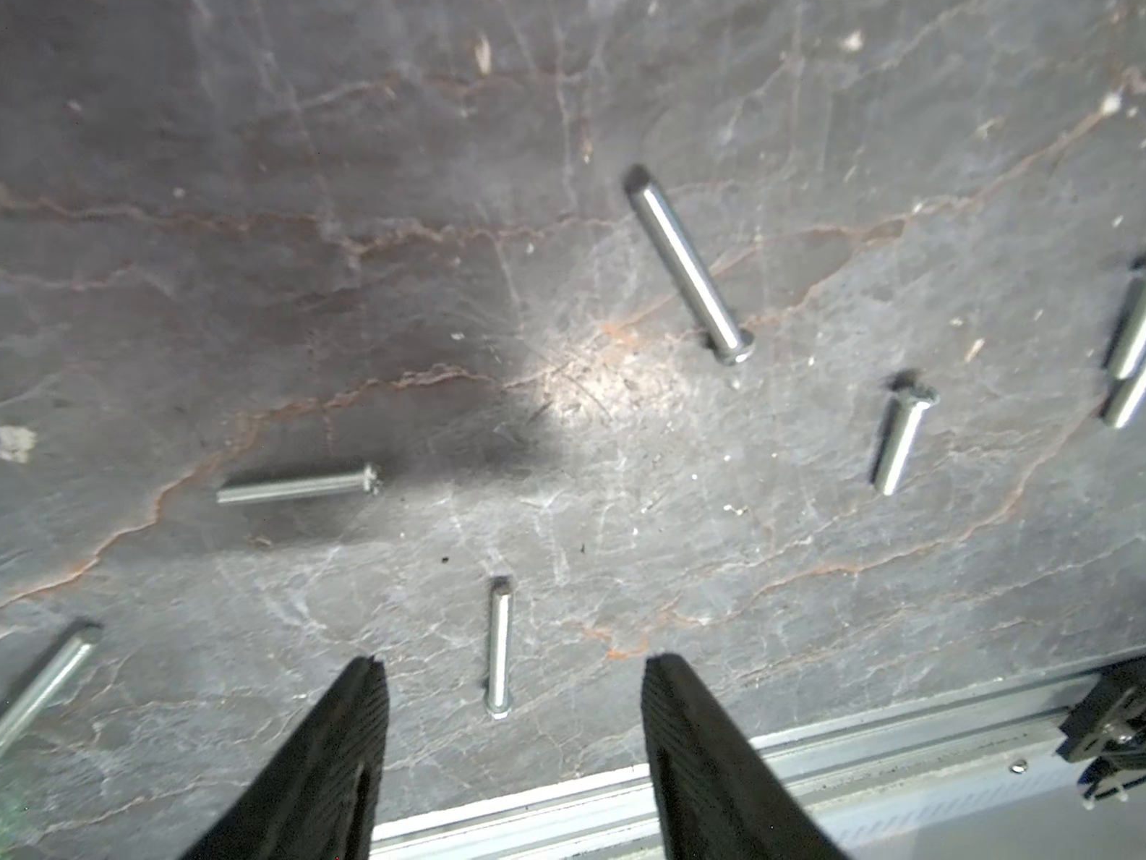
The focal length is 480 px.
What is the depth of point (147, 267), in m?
0.080
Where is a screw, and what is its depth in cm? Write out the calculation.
Pixel: (913, 397)
Edge pixels: (875, 483), (922, 386)
Apparent span = √((922 − 875)² + (483 − 386)²) = 108 px
Actual span ≈ 2.8 cm
Distance from the camera = focal length × actual span ÷ apparent span = 480 × 2.8 ÷ 108 = 12.4 cm
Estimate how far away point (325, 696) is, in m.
0.081
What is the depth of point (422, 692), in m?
0.140
